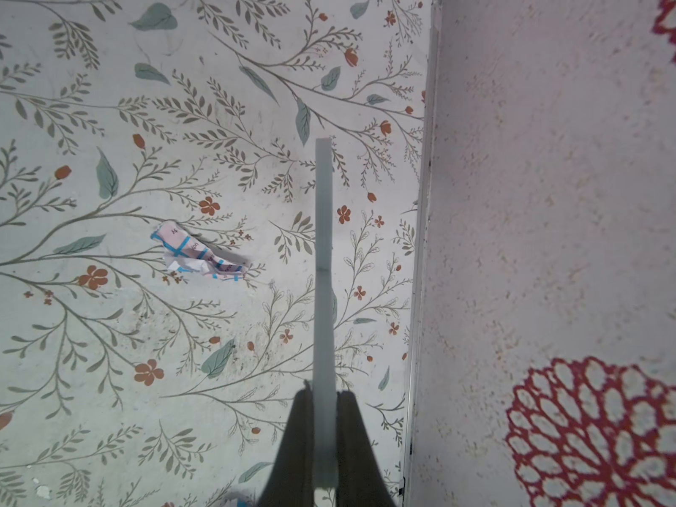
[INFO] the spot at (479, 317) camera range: 13.5 in
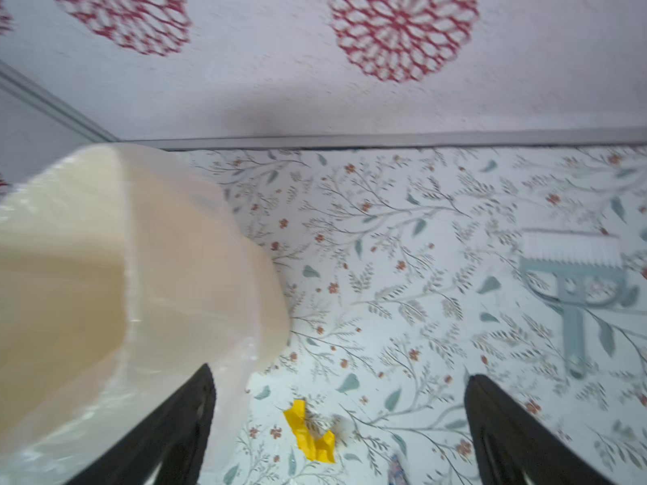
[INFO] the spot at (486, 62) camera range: 13.1 in
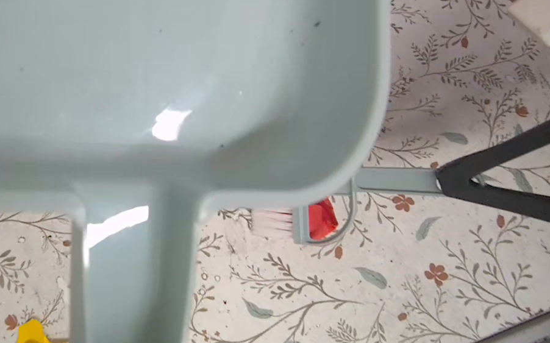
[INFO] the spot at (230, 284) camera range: 15.5 in
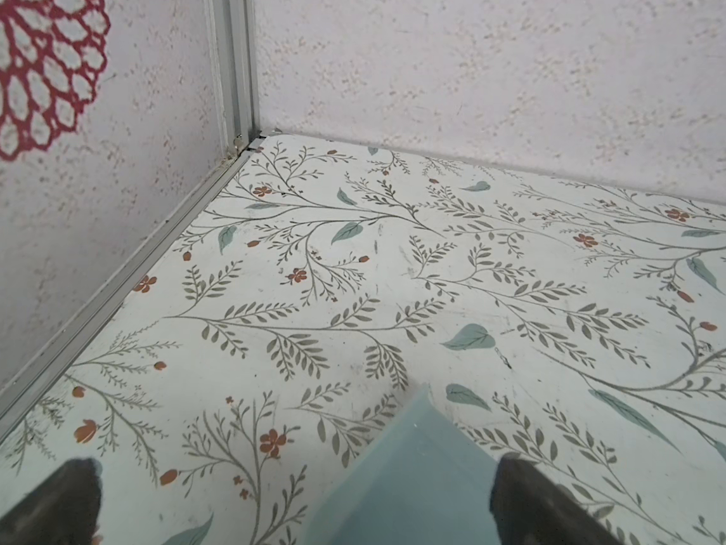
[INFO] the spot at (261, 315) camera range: 10.7 in
